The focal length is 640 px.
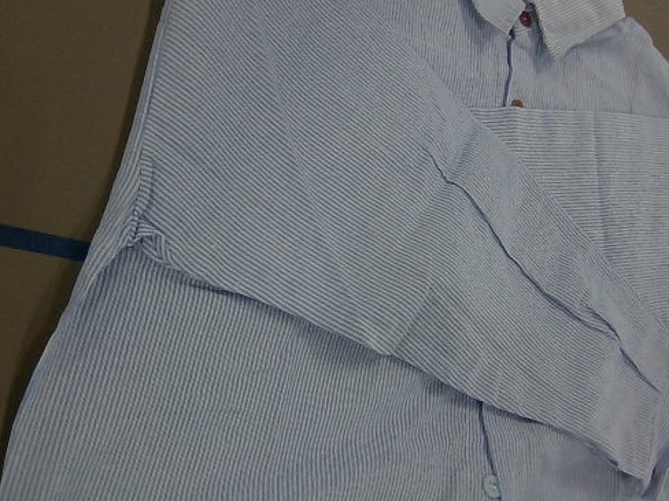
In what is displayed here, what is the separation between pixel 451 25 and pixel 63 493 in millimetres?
369

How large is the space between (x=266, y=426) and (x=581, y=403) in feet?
0.754

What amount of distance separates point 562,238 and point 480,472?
0.175 meters

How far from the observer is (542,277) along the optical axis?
44.6 cm

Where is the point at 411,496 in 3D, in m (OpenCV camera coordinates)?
(0.044, 0.141, 0.370)

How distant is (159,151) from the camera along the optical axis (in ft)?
1.061

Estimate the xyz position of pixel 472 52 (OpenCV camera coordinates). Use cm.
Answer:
(9.5, -13.7, 44.6)

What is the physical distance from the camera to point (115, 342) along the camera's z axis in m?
0.301

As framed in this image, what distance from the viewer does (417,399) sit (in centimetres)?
38.4

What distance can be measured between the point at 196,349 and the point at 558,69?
1.136 ft

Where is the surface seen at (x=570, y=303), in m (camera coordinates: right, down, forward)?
(0.164, 0.037, 0.455)

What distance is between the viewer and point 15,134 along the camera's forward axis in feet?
0.959

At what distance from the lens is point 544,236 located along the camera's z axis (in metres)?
0.453

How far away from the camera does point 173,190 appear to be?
1.059 ft

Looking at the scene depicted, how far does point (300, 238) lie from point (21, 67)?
0.542ft

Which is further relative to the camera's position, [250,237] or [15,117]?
[250,237]

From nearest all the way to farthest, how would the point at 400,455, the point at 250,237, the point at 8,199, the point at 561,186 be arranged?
the point at 8,199, the point at 250,237, the point at 400,455, the point at 561,186

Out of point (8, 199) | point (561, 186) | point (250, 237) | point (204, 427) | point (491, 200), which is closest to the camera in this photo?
point (8, 199)

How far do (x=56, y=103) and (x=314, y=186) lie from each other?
0.143 metres

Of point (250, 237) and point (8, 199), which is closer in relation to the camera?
point (8, 199)

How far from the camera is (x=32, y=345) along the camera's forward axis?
0.935 ft

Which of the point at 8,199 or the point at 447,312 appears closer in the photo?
the point at 8,199

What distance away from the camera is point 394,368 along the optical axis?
0.378m
